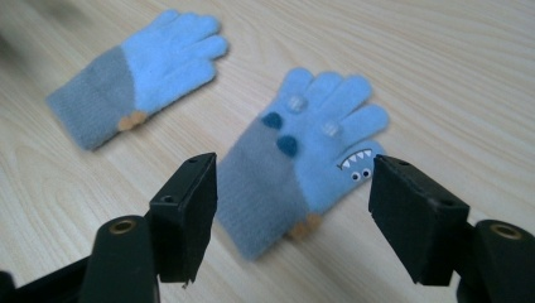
Please report the distance between the lens and the glove at (153,68). (in m) 0.20 meters.
I'm curious how long the glove at (153,68) is. (in m) 0.13 meters.
